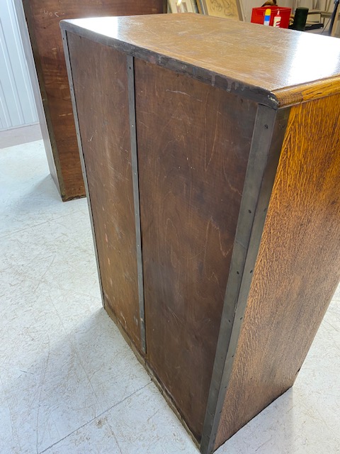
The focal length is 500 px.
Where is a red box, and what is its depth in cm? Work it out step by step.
Location: (273, 11)
Endpoints: (251, 14), (290, 16)
Span in the image = sqrt((290 - 251)^2 + (16 - 14)^2) = 39 px
Actual span ≈ 31.6 cm
Depth = focal length * actual span / span in the image = 500 * 31.6 / 39 = 405.1 cm
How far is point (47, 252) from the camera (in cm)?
300.2
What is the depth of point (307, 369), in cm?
227.6
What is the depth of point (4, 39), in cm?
407.5
